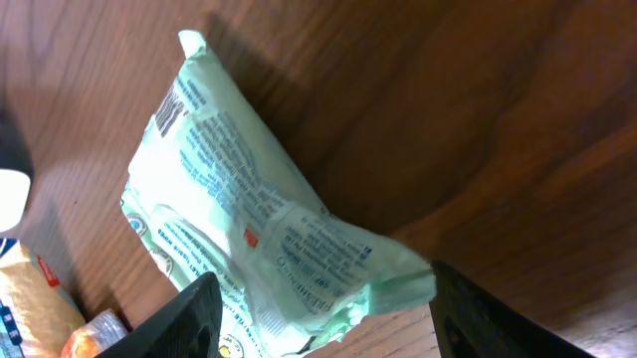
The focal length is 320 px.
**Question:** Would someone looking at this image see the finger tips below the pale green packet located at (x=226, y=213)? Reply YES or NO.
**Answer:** YES

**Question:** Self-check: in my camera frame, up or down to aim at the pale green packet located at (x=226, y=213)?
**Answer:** up

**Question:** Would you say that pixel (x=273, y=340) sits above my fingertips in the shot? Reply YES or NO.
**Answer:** NO

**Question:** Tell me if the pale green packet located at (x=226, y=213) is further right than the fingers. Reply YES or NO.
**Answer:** NO

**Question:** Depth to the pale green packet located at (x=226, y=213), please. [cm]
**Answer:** 9.5 cm

